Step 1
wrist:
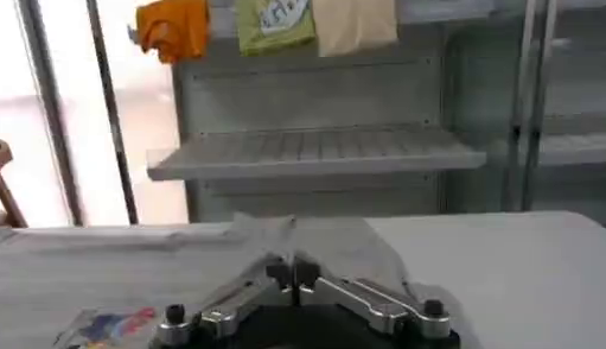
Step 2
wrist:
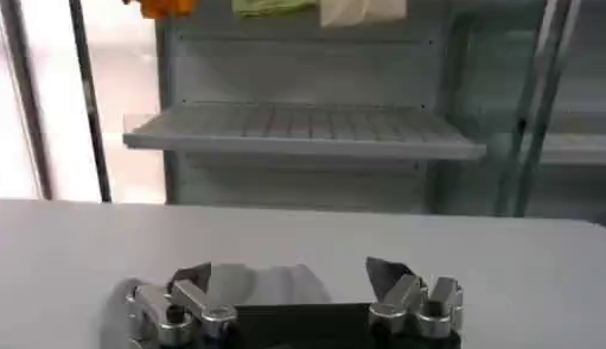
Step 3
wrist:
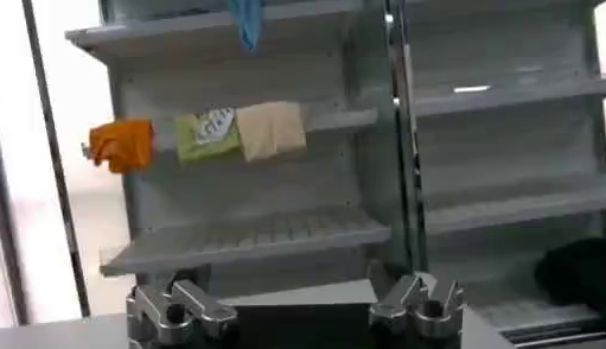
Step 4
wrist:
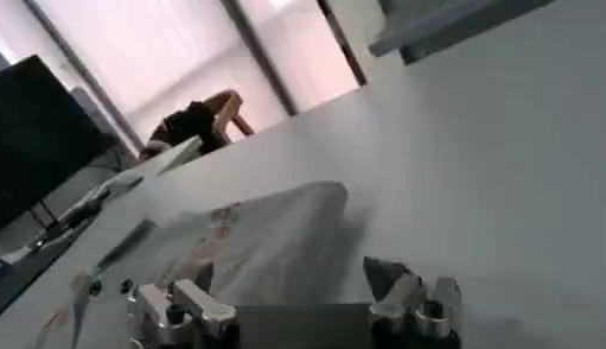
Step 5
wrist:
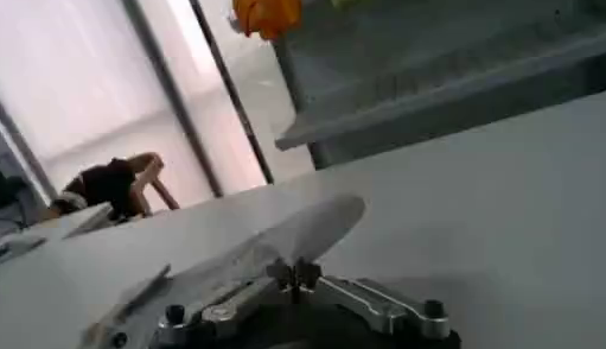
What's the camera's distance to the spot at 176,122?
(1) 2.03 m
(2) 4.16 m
1
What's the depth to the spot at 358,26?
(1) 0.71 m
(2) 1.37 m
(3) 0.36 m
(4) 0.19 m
2
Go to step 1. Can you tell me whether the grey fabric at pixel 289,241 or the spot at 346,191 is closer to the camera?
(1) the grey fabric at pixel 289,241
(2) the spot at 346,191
1
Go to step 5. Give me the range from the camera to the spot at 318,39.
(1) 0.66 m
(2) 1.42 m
2
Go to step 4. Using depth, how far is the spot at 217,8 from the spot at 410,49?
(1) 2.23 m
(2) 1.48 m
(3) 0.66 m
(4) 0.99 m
4
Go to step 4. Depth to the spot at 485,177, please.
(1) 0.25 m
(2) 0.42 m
1
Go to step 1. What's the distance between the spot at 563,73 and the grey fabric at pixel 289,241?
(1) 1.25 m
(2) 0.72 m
1
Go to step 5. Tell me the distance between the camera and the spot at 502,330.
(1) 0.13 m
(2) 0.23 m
2
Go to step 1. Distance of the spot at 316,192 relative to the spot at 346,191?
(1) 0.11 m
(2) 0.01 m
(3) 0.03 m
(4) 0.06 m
1
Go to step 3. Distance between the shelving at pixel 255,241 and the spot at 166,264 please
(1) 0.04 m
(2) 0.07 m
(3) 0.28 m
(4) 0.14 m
3
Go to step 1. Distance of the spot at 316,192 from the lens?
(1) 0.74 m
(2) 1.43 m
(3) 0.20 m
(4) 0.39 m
2
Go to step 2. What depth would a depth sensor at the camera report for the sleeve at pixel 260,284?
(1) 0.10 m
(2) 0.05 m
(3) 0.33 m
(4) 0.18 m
3
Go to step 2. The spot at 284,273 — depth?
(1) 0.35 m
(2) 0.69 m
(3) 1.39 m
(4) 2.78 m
1
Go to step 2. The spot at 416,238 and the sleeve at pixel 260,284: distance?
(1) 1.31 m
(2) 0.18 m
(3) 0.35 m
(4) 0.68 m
2
